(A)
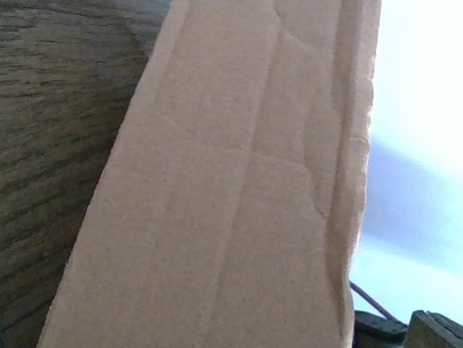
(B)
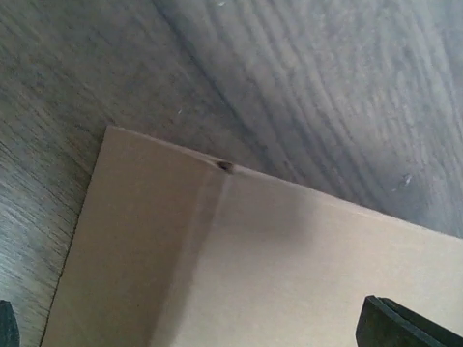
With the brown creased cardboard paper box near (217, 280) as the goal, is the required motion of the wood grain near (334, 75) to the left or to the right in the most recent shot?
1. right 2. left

2.

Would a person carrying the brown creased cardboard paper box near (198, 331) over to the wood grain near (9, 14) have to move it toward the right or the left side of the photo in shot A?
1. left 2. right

1.

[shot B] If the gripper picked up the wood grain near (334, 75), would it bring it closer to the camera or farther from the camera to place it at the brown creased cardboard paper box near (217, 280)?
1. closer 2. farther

1.

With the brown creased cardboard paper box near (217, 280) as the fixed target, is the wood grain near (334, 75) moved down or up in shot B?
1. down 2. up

1.

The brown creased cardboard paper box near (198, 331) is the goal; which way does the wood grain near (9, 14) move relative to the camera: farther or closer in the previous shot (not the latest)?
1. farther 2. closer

2.

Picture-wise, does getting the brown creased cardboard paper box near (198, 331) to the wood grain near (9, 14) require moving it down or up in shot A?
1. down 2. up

2.

